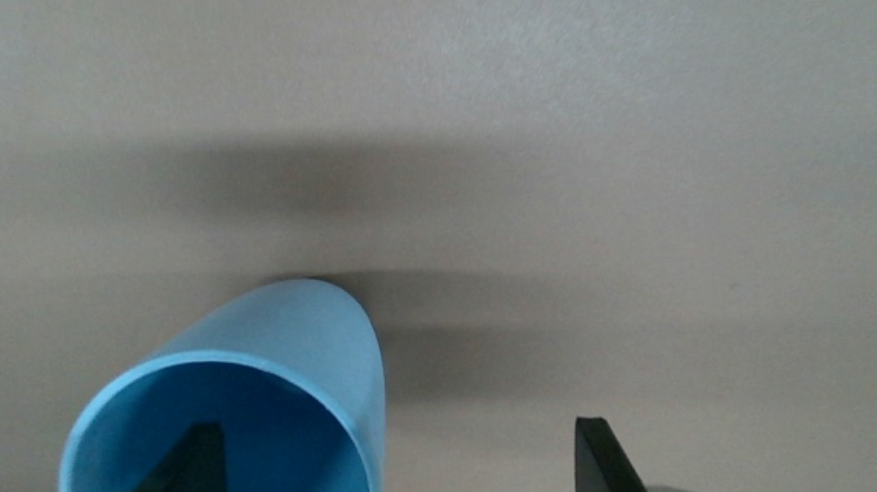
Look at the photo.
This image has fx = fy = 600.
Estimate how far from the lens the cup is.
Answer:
139 mm from the camera.
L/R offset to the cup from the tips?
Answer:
It's 27 mm left.
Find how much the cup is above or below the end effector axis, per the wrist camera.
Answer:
Offset is 27 mm up.
